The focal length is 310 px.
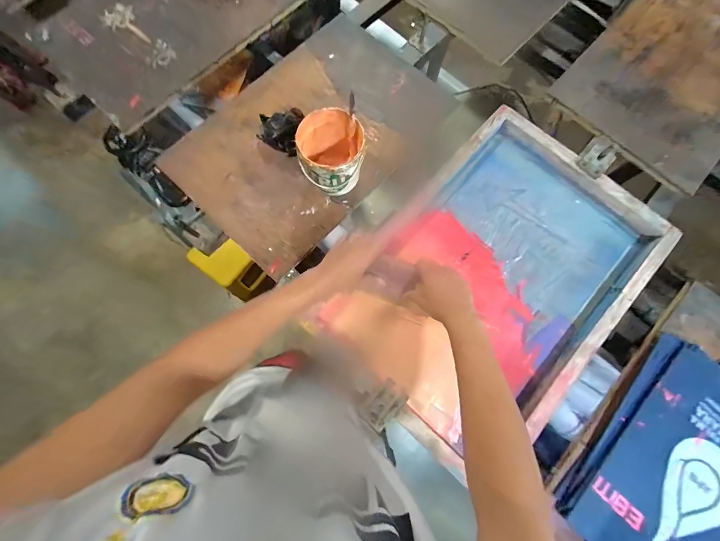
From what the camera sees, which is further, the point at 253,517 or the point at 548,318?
the point at 548,318

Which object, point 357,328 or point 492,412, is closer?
point 492,412

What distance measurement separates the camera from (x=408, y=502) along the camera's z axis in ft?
1.148

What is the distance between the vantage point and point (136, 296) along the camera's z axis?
1.585 m

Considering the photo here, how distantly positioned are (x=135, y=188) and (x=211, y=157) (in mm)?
1173

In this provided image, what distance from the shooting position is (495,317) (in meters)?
0.620

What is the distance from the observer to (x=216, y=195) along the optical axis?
0.677 m

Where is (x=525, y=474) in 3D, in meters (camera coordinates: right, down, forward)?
(0.170, 0.210, 0.319)

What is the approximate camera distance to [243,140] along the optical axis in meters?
0.723

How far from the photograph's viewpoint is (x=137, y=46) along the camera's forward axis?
0.769 metres

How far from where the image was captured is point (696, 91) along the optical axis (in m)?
0.764

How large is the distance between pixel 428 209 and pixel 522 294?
0.259 m

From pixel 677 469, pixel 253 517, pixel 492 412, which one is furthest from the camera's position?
pixel 677 469

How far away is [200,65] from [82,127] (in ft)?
4.676

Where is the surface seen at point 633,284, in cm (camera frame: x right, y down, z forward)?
(53.2, 2.7, 60.2)

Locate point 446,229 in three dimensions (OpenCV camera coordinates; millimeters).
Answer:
(181, -85, 649)

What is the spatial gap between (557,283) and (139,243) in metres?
1.718

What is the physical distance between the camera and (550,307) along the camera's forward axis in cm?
62.6

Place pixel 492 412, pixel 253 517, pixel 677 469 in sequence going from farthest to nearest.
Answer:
pixel 677 469 → pixel 492 412 → pixel 253 517

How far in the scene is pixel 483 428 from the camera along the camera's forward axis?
363mm

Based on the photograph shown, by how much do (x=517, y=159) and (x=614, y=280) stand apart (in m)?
0.327

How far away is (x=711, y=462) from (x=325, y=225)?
0.846 meters

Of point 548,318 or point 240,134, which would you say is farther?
point 240,134
